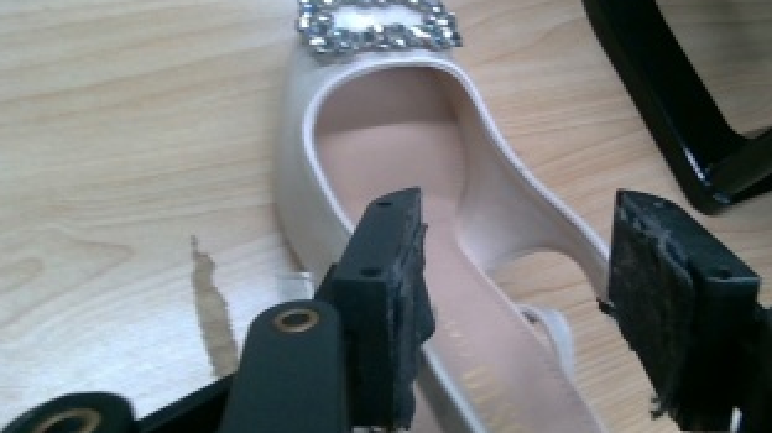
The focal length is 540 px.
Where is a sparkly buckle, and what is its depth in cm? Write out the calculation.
Location: (335, 43)
Endpoints: (297, 21), (450, 13)
Span in the image = √((450 − 297)² + (21 − 13)²) = 153 px
Physical span ≈ 5.6 cm
Distance from the camera = focal length × physical span ÷ span in the image = 540 × 5.6 ÷ 153 = 19.8 cm
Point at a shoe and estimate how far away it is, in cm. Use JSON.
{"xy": [389, 129], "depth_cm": 20.8}
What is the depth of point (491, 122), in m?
0.193
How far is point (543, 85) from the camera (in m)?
0.262
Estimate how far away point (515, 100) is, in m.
0.252
